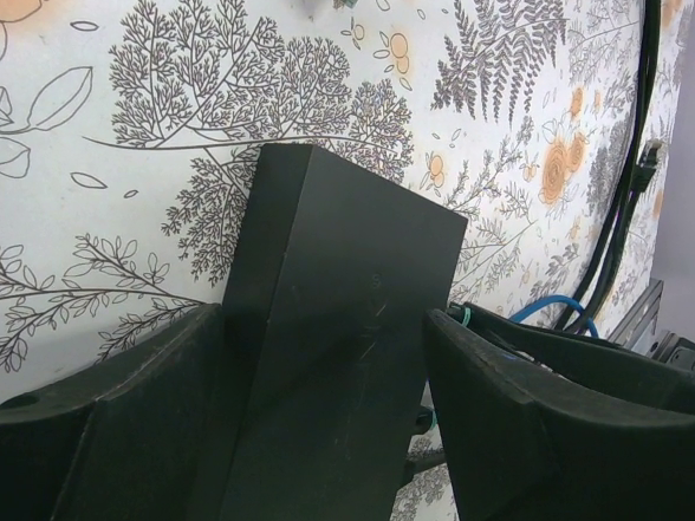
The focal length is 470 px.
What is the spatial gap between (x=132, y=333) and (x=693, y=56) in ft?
2.310

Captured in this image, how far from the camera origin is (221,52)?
136mm

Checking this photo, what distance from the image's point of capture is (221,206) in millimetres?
146

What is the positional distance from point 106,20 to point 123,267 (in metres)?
0.064

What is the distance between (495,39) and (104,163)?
21.2 cm

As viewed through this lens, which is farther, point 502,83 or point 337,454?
point 502,83

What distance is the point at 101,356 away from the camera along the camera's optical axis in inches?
4.97

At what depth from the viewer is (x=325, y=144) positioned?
0.567 ft

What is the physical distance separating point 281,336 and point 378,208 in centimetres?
5.5

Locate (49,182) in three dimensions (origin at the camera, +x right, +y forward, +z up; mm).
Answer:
(-73, 109, 19)

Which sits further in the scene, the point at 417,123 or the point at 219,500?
the point at 417,123

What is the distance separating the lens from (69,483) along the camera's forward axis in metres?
0.060

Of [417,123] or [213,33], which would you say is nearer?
[213,33]

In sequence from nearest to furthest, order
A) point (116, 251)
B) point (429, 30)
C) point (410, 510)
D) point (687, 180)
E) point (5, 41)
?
point (5, 41), point (116, 251), point (429, 30), point (410, 510), point (687, 180)

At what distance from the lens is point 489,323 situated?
0.234 metres

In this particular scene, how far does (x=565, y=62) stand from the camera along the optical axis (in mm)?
315

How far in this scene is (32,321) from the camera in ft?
0.367

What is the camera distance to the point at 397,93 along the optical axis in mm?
197

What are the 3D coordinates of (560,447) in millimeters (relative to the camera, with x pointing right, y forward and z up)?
(29, 63, -25)

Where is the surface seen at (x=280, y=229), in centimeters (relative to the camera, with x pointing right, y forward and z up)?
(-2.0, 13.8, 0.9)

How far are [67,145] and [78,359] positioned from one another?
0.186 feet

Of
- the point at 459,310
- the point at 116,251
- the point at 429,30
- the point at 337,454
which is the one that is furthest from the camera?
the point at 459,310

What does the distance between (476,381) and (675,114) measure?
2.118 ft
